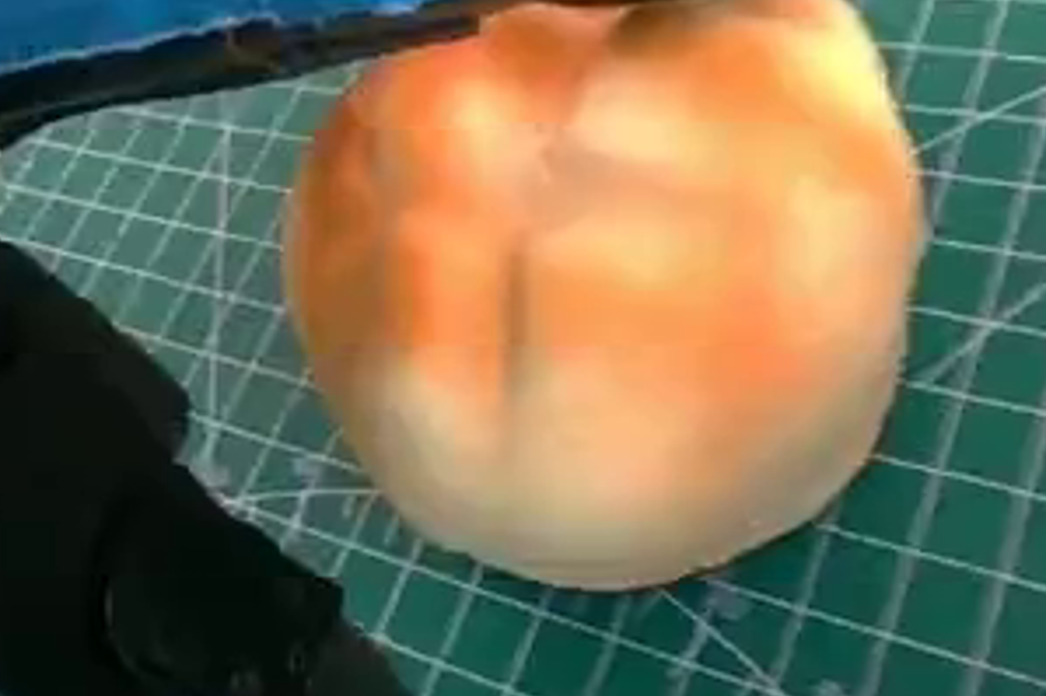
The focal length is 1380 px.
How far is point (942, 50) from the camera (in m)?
0.181
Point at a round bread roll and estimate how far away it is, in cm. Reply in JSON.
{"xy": [606, 281], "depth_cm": 12.7}
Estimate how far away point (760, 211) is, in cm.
12.8
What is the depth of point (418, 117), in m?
0.141
